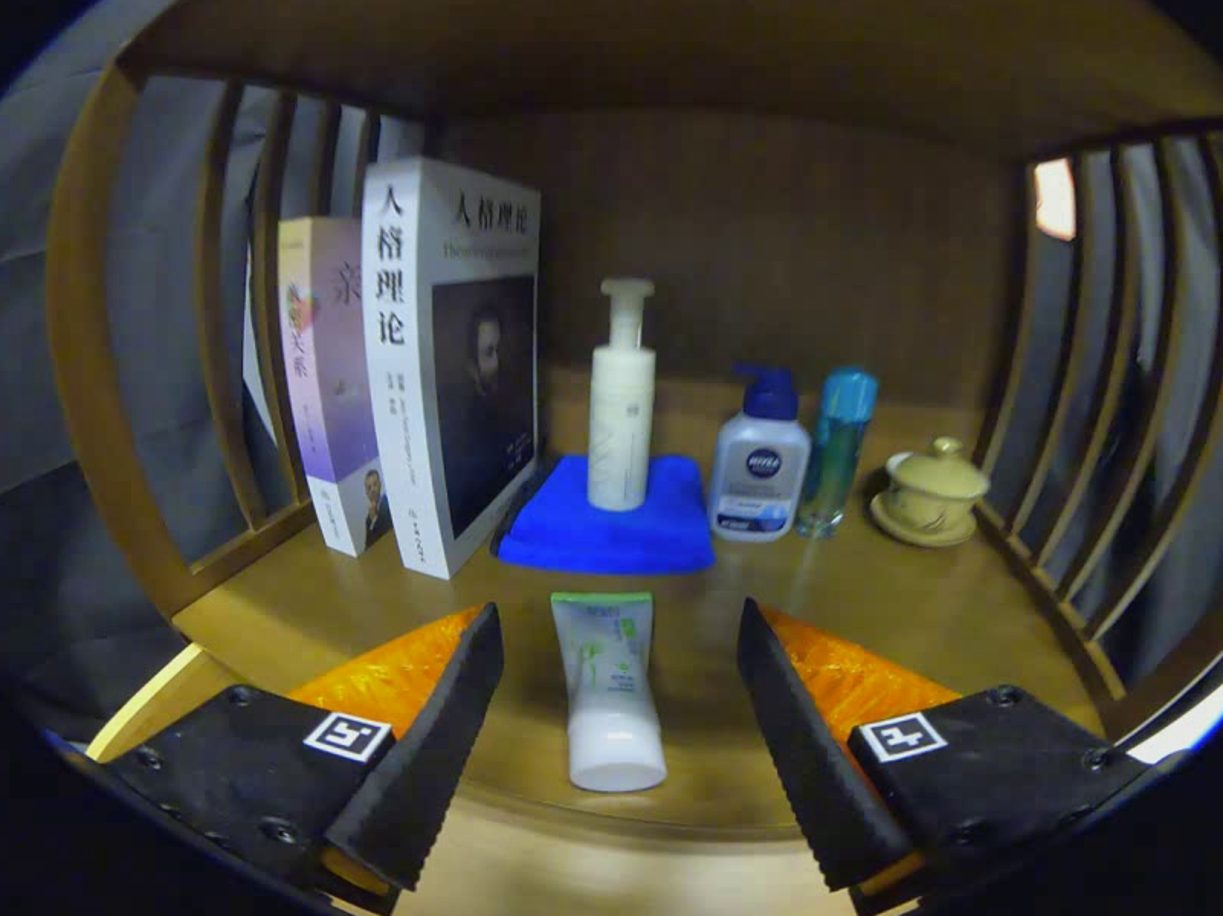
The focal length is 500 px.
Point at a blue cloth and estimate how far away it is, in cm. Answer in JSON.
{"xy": [568, 538], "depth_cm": 29.9}
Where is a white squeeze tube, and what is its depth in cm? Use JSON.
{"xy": [616, 764], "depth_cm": 13.0}
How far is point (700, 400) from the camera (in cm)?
42.0
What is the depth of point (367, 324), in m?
0.226
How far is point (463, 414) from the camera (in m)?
0.284
